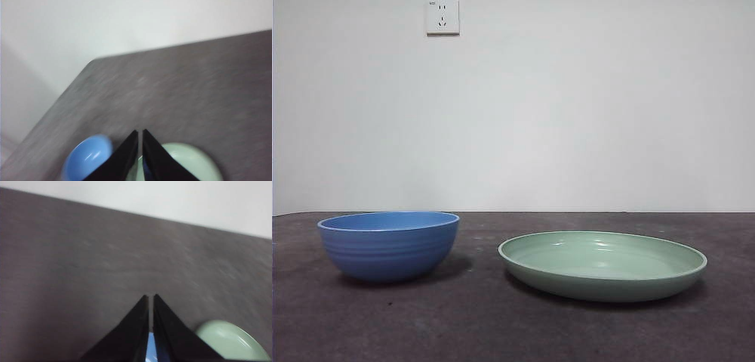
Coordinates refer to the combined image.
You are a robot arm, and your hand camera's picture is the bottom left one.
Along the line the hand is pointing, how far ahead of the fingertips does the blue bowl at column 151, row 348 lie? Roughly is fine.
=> roughly 0.21 meters
